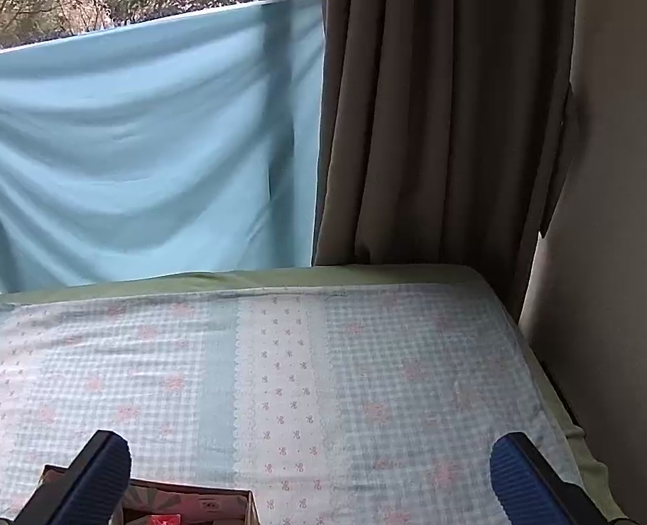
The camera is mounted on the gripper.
Estimate how far the point at (22, 251) lies from the point at (594, 327) in the physical scene. Give it in millimetres.
Answer: 1593 mm.
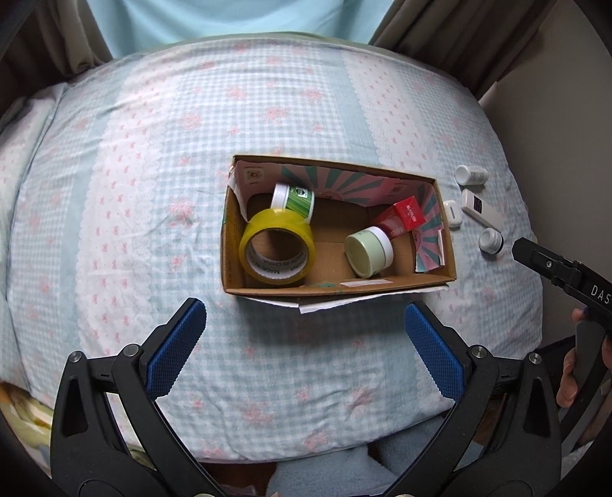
Estimate how far the point at (127, 182) lies from the point at (156, 273) in the physical scene. Give it in millimetres.
Answer: 188 mm.
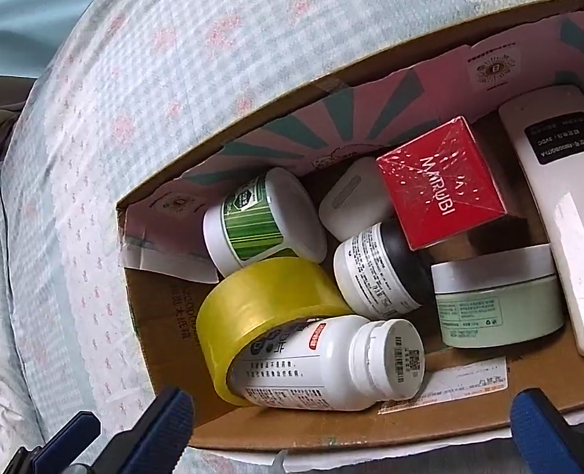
Estimate how far the point at (398, 153) lies from the point at (351, 309) in the physical scene. Give it in millimetres.
Answer: 98 mm.
